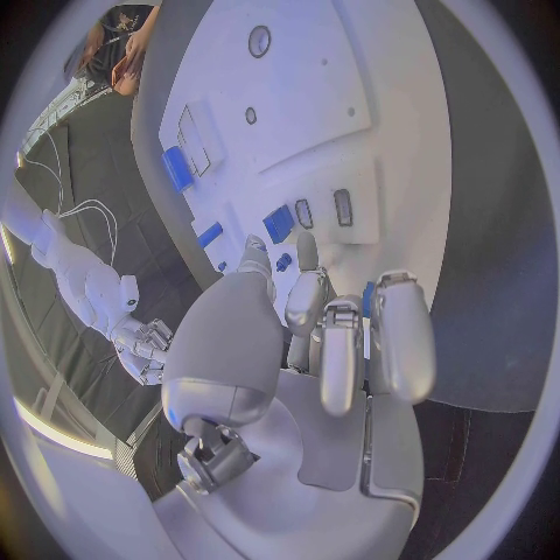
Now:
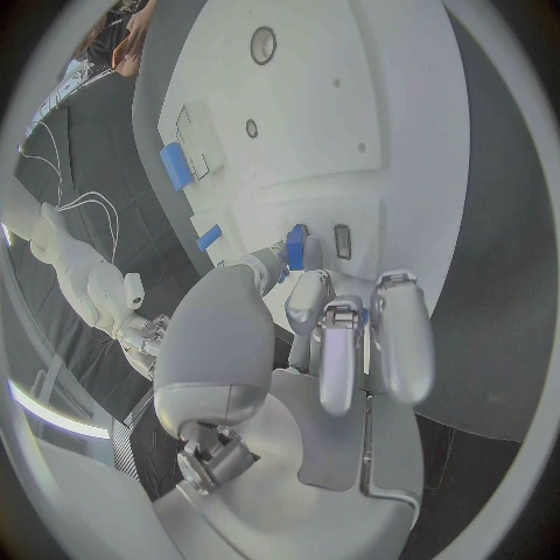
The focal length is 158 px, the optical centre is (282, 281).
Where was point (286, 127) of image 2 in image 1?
[282, 108]
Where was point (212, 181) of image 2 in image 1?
[213, 179]
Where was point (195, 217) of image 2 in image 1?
[195, 221]
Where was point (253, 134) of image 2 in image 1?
[252, 120]
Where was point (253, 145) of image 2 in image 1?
[252, 131]
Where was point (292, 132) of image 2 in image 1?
[288, 111]
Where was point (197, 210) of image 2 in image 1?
[198, 213]
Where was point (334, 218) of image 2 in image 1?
[333, 185]
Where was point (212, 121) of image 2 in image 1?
[213, 118]
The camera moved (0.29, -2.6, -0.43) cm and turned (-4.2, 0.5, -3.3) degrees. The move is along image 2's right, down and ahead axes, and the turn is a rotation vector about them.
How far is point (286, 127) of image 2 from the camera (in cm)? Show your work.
Match in image 1: (282, 108)
Lens distortion: too large to triangulate
Estimated depth ≈ 8.5 cm
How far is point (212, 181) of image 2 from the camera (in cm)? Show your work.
Match in image 1: (213, 179)
Lens distortion: too large to triangulate
Estimated depth ≈ 18.4 cm
